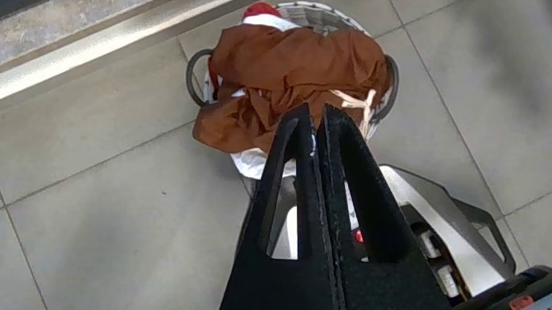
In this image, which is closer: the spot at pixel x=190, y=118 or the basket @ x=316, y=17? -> basket @ x=316, y=17
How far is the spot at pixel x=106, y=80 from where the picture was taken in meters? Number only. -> 1.33
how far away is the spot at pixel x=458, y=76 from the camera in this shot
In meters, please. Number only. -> 1.37
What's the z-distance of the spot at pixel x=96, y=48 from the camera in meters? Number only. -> 1.21
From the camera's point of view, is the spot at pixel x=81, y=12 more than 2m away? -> No
